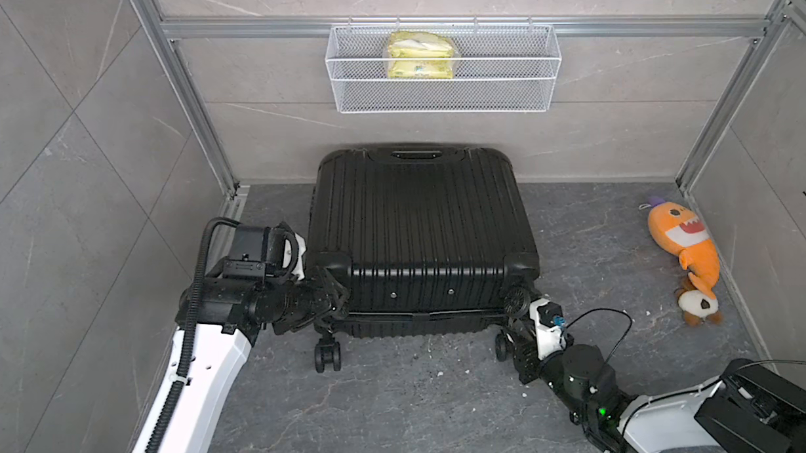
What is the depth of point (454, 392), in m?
0.889
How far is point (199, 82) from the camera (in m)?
1.052
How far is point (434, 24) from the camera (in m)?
0.905
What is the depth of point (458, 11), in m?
0.927
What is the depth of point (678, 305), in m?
0.996
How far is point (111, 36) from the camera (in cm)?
82.8
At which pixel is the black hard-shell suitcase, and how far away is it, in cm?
(417, 251), 78.6 cm
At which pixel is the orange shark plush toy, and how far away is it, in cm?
(678, 230), 103.3 cm
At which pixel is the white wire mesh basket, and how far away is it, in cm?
(397, 67), 88.2 cm
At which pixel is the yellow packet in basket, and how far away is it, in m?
(412, 54), 0.895 m
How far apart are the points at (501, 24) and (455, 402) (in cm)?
71.2
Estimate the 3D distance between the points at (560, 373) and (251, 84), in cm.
86.2
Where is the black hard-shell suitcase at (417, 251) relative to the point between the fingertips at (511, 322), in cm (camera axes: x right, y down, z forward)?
-16.9, -13.5, -8.6
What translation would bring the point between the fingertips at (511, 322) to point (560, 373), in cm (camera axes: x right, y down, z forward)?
5.7, 5.4, -12.1
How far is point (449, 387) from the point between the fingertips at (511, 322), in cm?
16.9
